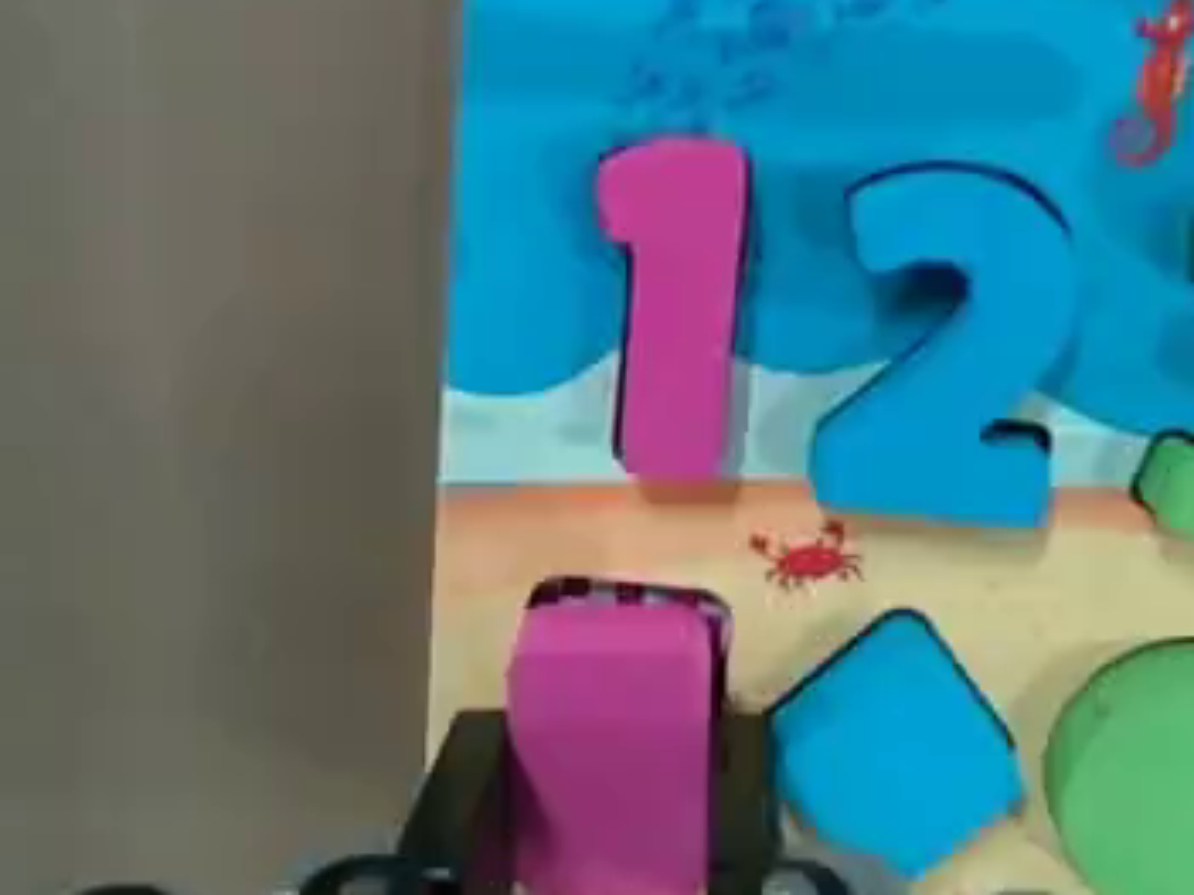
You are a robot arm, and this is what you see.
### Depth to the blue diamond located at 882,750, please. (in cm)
15.0

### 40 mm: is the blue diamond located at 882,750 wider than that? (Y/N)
N.

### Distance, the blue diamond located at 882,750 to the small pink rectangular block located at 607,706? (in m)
0.033

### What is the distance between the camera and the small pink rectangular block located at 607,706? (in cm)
14.2

